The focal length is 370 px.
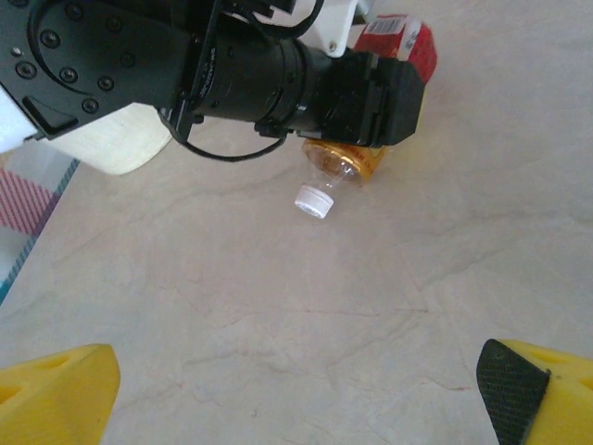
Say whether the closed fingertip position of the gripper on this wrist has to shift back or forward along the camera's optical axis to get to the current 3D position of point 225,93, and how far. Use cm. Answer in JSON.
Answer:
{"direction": "forward", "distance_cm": 9.9}

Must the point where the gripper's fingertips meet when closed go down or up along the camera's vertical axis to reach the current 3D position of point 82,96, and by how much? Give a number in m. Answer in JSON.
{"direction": "up", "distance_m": 0.089}

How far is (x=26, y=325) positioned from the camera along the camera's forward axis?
0.513m

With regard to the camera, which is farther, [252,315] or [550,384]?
[252,315]

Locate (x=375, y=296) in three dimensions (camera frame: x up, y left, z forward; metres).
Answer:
(-0.057, -0.066, 0.287)

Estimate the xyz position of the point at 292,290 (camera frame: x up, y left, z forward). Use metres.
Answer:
(-0.060, 0.000, 0.326)

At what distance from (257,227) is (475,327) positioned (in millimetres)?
218

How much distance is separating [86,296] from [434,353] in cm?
42.9

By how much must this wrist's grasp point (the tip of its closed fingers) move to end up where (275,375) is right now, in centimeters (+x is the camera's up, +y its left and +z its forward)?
(-9.0, 1.5, 20.8)

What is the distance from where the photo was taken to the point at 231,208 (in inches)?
16.03

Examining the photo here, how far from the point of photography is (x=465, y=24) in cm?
35.2

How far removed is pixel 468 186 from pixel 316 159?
12.4 centimetres

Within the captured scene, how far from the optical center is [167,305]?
394 mm

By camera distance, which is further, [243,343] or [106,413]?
[243,343]

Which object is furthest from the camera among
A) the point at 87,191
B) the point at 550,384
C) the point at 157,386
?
the point at 87,191

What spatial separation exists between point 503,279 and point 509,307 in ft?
0.063

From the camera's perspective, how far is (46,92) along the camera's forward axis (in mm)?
145

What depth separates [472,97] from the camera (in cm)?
31.7

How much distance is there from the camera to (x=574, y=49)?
290 millimetres

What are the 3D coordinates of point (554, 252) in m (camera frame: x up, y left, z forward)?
(-0.019, -0.175, 0.241)

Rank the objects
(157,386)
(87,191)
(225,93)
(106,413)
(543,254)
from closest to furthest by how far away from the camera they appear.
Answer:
(106,413) → (225,93) → (543,254) → (157,386) → (87,191)

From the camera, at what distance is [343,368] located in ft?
0.907

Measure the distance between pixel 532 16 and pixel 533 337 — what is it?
0.280 m

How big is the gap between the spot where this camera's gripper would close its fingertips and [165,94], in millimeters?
136

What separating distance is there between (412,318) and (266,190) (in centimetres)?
20.0

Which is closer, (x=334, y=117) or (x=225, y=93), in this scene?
(x=225, y=93)

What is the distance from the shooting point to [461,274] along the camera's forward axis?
0.862 feet
